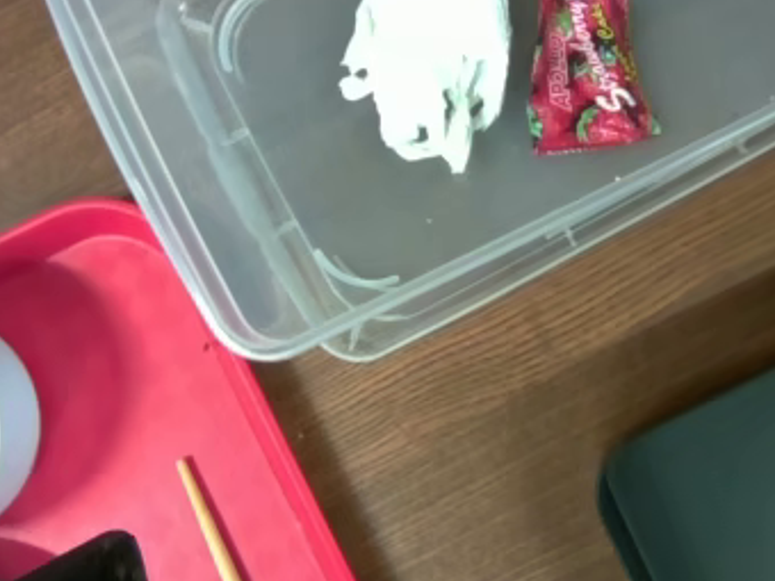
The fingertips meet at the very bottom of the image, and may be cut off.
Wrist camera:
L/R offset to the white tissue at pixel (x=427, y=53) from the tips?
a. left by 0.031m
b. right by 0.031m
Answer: a
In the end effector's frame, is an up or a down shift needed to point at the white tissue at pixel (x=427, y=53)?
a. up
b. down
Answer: a
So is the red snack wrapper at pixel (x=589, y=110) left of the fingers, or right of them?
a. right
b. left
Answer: a
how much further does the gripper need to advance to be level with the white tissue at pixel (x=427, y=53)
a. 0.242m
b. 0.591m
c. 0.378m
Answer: a
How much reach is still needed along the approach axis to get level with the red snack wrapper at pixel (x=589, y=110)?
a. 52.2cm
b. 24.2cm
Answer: b
